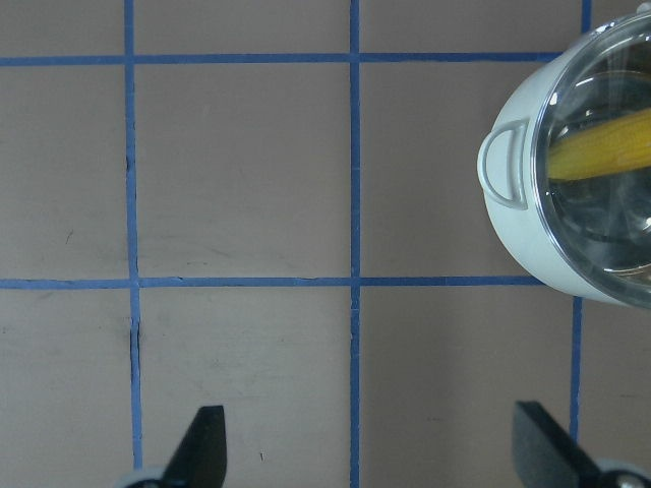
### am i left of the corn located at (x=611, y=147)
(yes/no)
yes

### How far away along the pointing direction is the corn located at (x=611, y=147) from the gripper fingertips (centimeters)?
~26.6 centimeters

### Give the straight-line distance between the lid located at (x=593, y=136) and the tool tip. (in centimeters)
~37.6 centimeters

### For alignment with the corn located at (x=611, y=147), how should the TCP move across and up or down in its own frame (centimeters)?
23.8 centimeters right and 11.6 centimeters up

